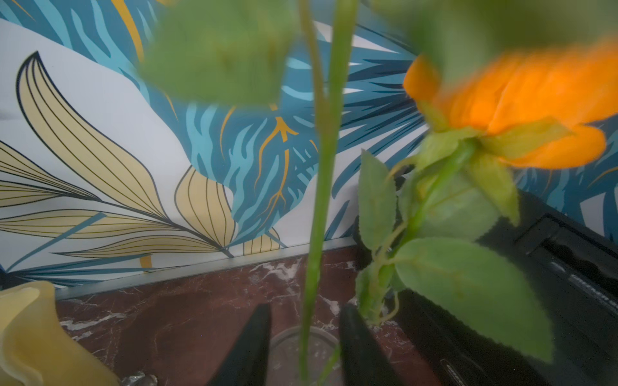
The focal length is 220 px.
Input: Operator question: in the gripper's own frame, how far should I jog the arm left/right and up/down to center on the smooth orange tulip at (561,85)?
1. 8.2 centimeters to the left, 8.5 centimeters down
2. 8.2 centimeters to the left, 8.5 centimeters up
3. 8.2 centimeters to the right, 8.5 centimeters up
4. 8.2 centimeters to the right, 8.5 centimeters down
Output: 3. 8.2 centimeters to the right, 8.5 centimeters up
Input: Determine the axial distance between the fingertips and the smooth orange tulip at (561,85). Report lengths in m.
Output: 0.014 meters.
